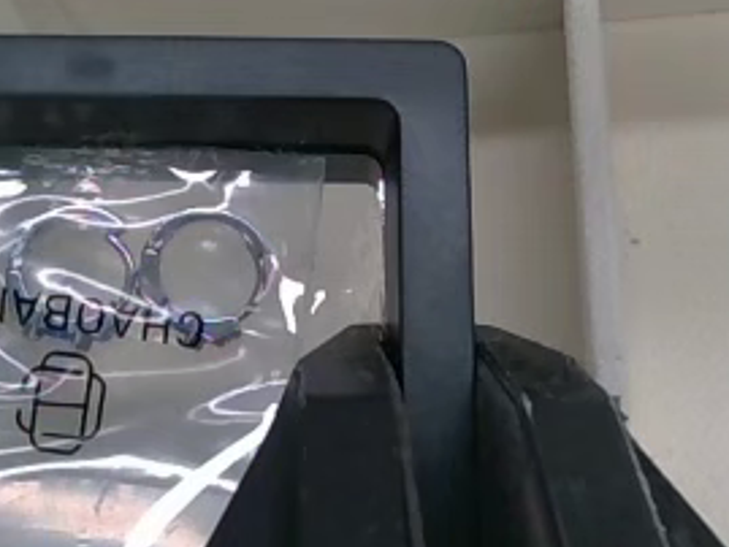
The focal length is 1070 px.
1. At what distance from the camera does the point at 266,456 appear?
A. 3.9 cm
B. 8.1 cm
B
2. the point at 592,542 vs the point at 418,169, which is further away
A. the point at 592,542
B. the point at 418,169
B
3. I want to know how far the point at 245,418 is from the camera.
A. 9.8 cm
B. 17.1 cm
A
